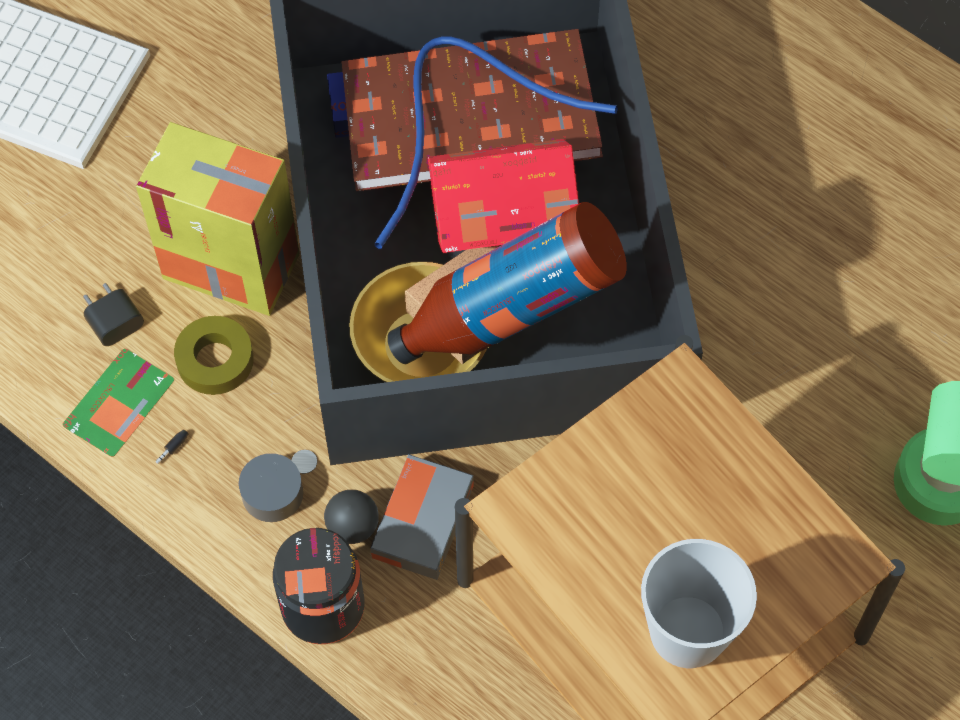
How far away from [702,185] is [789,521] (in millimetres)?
411

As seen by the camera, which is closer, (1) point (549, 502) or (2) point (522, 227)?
(1) point (549, 502)

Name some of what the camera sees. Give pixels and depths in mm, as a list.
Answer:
- coin (305, 461): 1721 mm
- jar (318, 586): 1575 mm

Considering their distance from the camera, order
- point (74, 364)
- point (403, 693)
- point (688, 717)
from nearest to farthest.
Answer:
1. point (688, 717)
2. point (403, 693)
3. point (74, 364)

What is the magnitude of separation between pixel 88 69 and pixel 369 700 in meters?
0.634

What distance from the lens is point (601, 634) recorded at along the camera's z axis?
4.897 ft

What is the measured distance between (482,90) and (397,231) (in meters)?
0.142

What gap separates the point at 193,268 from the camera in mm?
1754

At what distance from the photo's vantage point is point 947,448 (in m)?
1.591

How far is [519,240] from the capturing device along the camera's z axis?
1.600 m

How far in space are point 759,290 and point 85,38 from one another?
0.644 metres

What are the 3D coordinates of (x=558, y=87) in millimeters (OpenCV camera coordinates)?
(67, -232, 1785)

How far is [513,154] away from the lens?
167.3cm

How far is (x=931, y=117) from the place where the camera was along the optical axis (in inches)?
73.56

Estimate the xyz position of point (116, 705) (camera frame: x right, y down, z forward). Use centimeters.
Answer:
(-41.0, 39.0, 236.7)

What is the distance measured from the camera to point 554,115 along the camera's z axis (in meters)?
1.766

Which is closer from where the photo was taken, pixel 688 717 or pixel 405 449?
pixel 688 717

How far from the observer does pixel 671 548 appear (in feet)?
4.706
